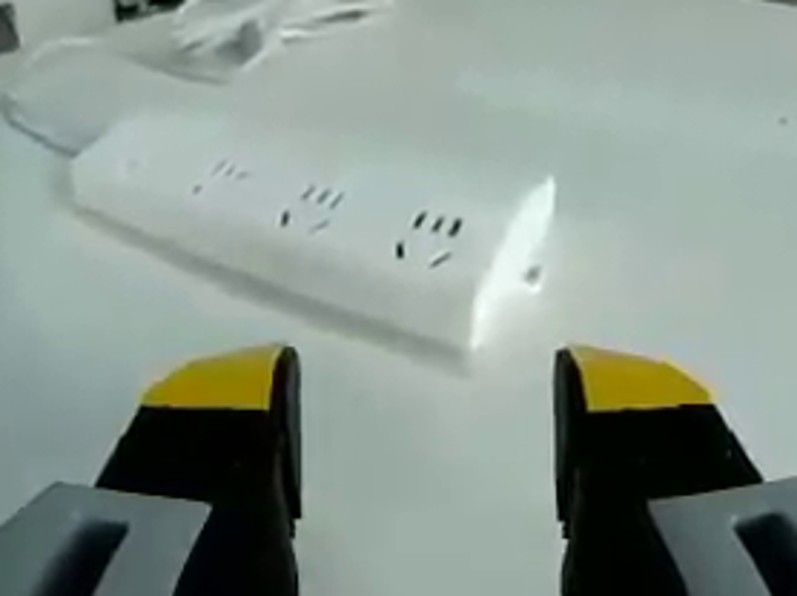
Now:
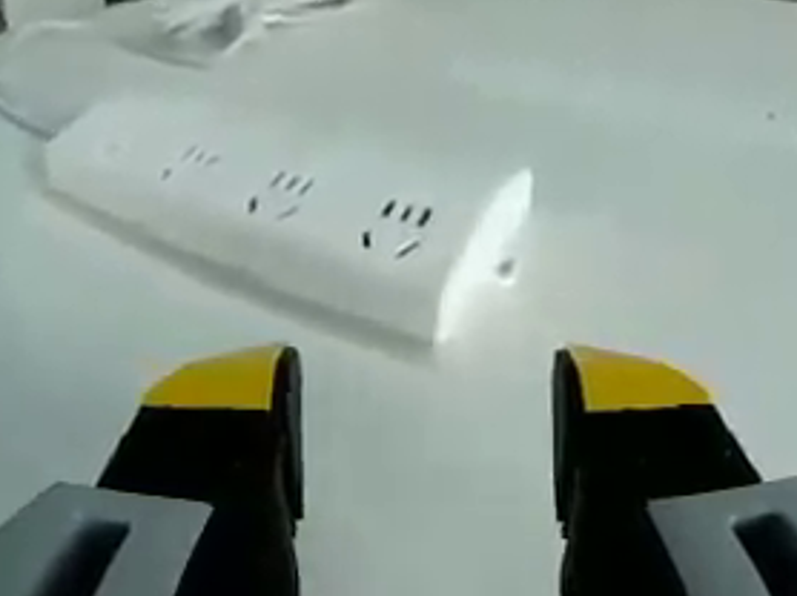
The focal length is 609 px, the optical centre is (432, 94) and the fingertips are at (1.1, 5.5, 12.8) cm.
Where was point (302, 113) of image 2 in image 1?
[320, 126]
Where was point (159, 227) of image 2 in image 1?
[192, 243]
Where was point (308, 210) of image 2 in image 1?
[339, 223]
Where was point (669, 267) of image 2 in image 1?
[686, 271]
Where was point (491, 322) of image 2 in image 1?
[519, 328]
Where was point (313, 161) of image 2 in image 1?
[342, 175]
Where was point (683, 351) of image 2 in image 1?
[686, 351]
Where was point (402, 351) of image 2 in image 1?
[432, 358]
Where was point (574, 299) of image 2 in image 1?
[590, 303]
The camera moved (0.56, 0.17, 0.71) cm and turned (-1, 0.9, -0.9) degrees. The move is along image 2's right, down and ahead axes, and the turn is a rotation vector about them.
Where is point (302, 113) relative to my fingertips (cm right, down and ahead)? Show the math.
Same point in image 1: (320, 126)
Lens distortion: small
Corrected for the turn = (320, 126) rotated by (1, -0.9, 0.9) degrees = (310, 114)
Parallax in x = 310 - 302 = 8 px, too small to triangulate
Depth: about 35.0 cm
Right of the camera = (x - centre x) * depth / focal length = (302 - 432) * 35.0 / 609 = -7.5 cm
Down from the camera = (y - centre y) * depth / focal length = (113 - 94) * 35.0 / 609 = 1.1 cm
From the fingertips = (right, down, depth) - fingertips = (-7.5, 1.1, 35.0) - (1.1, 5.5, 12.8) = (-8.6, -4.4, 22.2) cm
Would closing now pinch that exact spot? no
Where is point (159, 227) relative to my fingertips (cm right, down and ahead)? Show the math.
Same point in image 1: (192, 243)
Lens distortion: too large to triangulate
Depth: about 22.0 cm
Right of the camera: about -10.8 cm
Down from the camera: about 5.3 cm
From the fingertips = (right, down, depth) - fingertips = (-10.8, 5.3, 22.0) - (1.1, 5.5, 12.8) = (-11.9, -0.2, 9.2) cm
Would closing now pinch that exact spot? no
